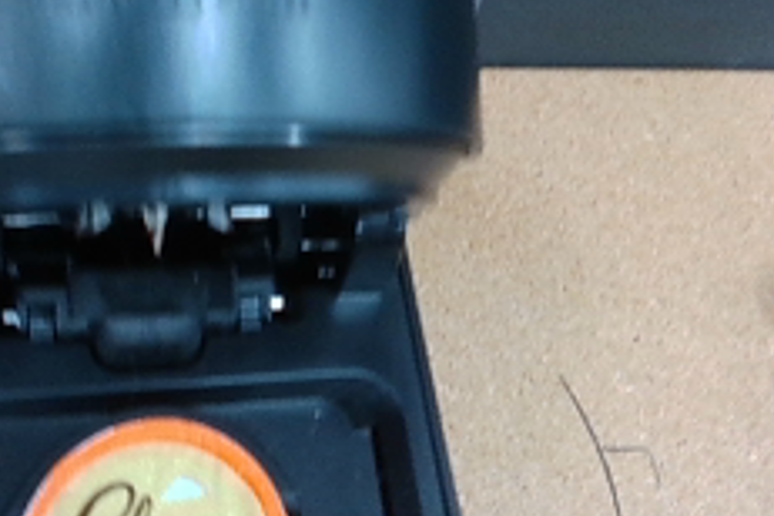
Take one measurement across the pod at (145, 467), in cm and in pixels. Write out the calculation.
True size ≈ 3.9 cm
Edges: (51, 467), (263, 467)
Size in pixels = 263 − 51 = 212 px
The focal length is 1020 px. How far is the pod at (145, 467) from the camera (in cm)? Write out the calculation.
Distance from the camera = focal length × true size ÷ size in pixels = 1020 × 3.9 ÷ 212 = 18.8 cm
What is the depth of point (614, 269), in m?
0.56
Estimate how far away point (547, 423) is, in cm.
50.1
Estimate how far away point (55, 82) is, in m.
0.12
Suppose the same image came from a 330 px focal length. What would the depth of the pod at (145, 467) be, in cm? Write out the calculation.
Distance from the camera = focal length × true size ÷ size in pixels = 330 × 3.9 ÷ 212 = 6.1 cm
